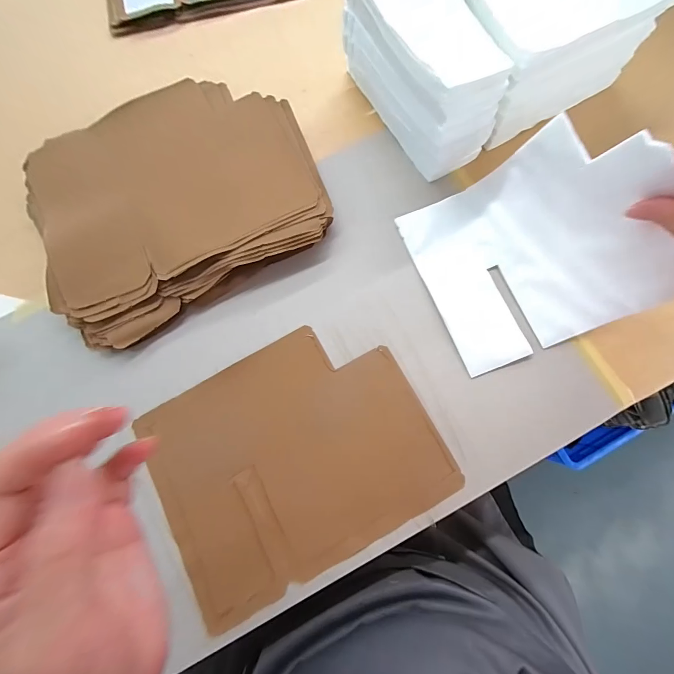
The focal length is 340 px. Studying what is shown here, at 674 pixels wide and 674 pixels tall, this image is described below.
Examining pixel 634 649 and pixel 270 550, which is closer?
pixel 270 550

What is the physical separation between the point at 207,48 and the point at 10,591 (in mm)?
518

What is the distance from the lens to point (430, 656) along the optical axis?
264 mm

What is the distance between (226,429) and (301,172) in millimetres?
260

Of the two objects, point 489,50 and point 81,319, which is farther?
point 81,319

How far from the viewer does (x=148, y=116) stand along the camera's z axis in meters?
0.363

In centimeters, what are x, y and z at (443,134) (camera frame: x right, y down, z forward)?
(9.4, -17.7, 29.6)

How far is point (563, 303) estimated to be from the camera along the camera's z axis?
12.42 inches

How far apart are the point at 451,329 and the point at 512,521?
275mm

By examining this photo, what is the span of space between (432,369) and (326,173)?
0.762ft

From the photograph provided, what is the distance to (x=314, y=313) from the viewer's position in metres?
0.334

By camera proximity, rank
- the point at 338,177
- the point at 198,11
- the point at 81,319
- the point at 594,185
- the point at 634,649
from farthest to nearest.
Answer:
1. the point at 634,649
2. the point at 198,11
3. the point at 338,177
4. the point at 81,319
5. the point at 594,185

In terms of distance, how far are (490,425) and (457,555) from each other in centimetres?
16.6

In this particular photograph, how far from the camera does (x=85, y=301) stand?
0.315 metres

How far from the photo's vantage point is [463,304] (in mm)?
328

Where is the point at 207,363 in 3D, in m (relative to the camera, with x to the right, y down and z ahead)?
(-0.144, 0.030, 0.375)

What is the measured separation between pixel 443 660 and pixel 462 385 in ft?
0.699

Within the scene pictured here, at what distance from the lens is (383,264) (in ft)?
1.127

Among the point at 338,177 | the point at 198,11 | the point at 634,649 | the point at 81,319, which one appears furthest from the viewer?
the point at 634,649

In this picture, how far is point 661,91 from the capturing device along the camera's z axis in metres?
0.360

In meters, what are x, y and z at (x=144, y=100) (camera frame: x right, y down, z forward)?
(-0.208, -0.256, 0.366)

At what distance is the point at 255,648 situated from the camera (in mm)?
321

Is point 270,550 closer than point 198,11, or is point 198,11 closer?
point 270,550
